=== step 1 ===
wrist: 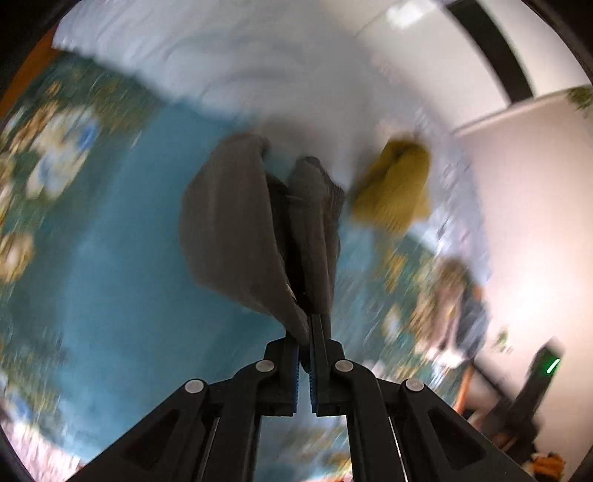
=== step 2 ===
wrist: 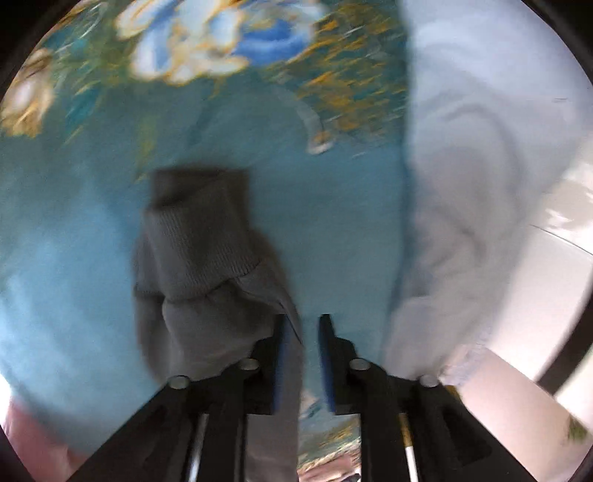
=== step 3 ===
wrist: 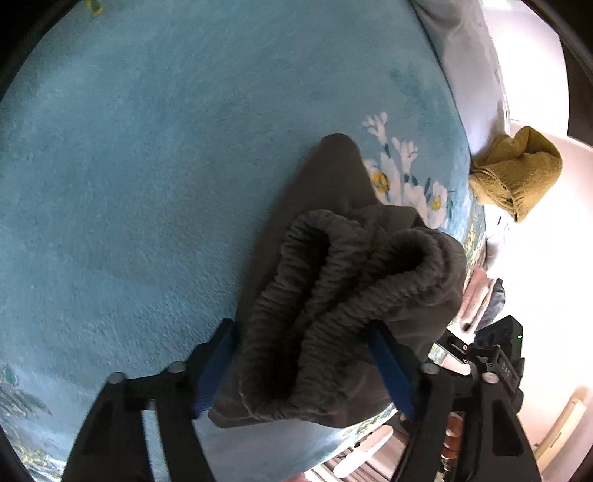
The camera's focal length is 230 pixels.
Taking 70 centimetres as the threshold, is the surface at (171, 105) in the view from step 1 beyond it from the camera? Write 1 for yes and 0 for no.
0
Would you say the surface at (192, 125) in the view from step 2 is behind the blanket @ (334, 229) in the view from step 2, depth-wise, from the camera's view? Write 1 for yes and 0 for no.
0
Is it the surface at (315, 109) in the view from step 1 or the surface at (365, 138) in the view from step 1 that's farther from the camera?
the surface at (365, 138) in the view from step 1
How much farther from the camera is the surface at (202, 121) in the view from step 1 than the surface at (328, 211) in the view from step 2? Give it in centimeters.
14.8 centimetres
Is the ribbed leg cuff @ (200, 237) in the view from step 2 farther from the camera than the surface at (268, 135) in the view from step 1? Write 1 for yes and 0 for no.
0
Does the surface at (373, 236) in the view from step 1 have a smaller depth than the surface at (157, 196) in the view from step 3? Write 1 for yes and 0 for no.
0
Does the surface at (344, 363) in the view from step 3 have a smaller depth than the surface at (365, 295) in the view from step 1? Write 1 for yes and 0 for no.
1
